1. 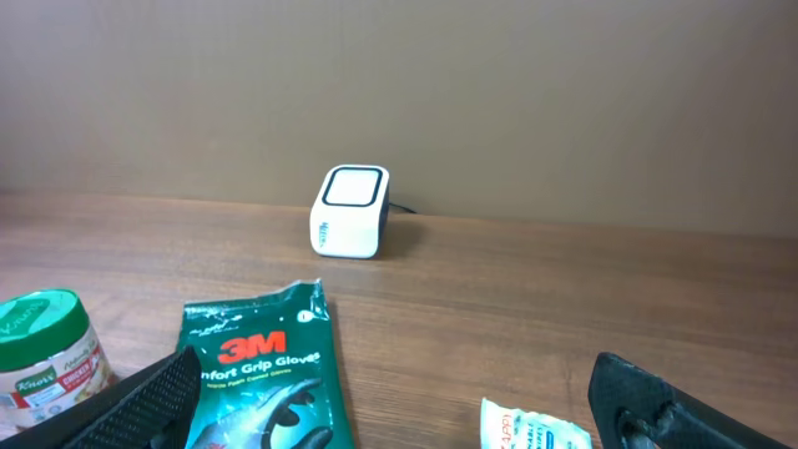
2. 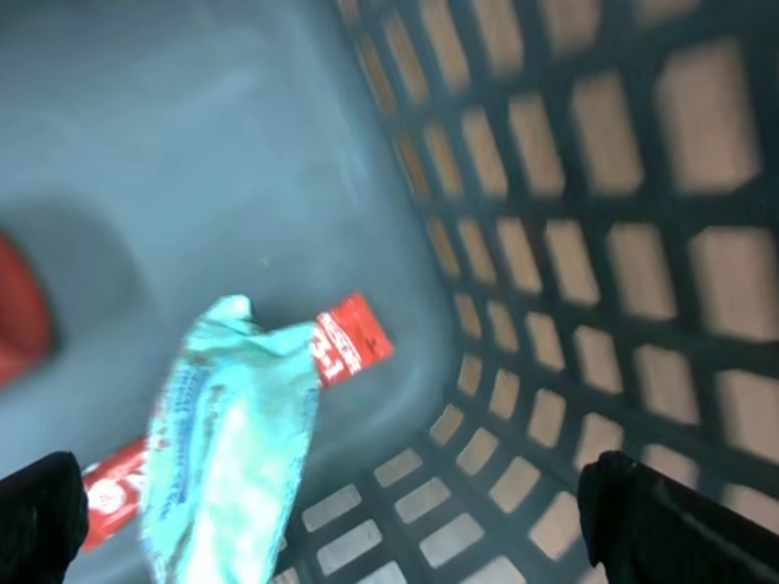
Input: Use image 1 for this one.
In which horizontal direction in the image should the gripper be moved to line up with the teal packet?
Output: left
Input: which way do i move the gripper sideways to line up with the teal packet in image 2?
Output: left
